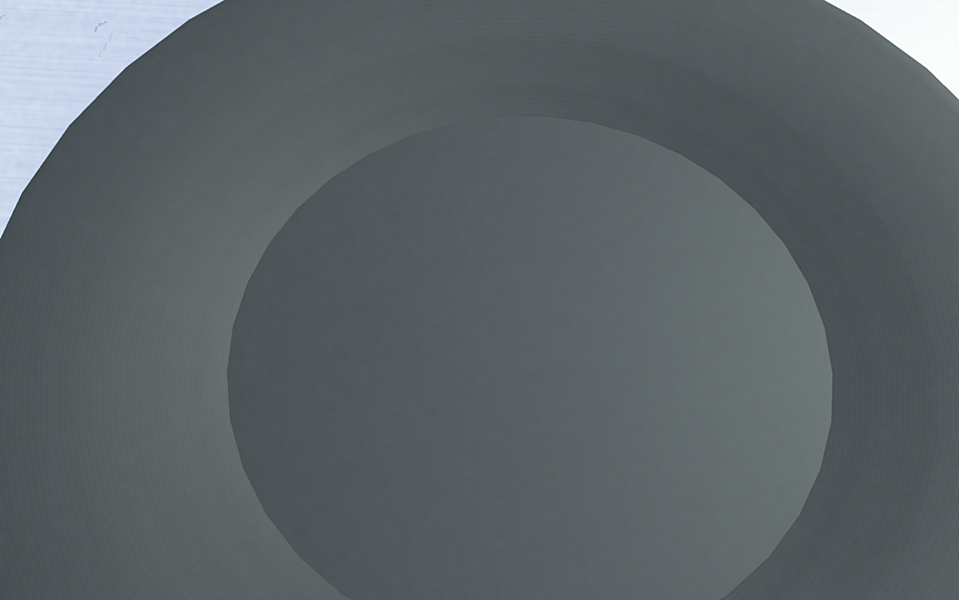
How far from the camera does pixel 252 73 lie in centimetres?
24.0

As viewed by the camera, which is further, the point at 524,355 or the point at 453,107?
the point at 453,107

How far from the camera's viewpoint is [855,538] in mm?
194

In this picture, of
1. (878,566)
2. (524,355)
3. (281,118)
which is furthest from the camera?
(281,118)

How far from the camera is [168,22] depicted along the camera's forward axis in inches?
10.49

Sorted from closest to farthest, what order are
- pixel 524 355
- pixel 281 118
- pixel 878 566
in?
pixel 878 566
pixel 524 355
pixel 281 118

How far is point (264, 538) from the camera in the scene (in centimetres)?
19.8

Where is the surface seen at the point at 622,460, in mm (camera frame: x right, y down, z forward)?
(26, 29, 206)

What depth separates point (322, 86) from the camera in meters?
0.243

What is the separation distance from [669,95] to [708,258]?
39 millimetres

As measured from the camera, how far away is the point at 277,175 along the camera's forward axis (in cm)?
23.5

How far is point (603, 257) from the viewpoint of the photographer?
22.8cm

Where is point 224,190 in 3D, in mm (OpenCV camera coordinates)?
(-52, -22, 231)

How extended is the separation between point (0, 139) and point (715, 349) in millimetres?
159

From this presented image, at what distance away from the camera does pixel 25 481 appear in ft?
0.626

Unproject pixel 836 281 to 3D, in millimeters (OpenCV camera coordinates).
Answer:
(70, -4, 223)

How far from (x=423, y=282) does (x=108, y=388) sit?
6.2 cm

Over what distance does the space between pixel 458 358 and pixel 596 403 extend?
2.7 centimetres

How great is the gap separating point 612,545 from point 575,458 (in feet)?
0.056

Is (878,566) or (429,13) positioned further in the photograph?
(429,13)

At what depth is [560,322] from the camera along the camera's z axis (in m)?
0.221

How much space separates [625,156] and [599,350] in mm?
47
